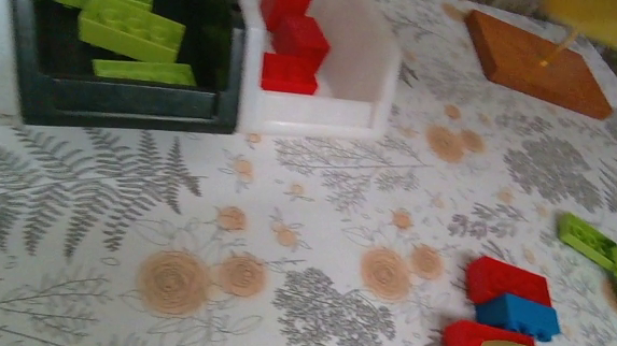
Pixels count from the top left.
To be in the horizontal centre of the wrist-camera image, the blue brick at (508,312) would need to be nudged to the left.
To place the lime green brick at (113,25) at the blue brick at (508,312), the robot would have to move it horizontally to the right in the image.
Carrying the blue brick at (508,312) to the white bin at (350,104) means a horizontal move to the left in the frame.
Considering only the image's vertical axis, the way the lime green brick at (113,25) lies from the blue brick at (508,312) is up.
